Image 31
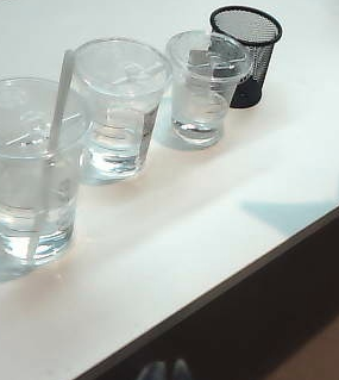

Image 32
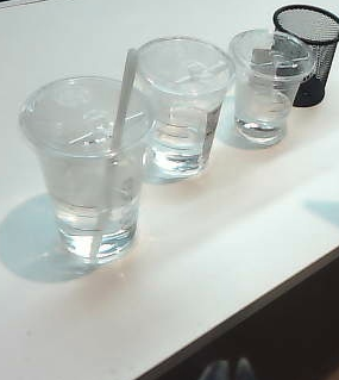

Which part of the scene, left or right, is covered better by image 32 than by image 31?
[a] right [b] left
b

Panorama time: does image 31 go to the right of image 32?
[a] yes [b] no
a

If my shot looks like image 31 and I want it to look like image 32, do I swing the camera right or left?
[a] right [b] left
b

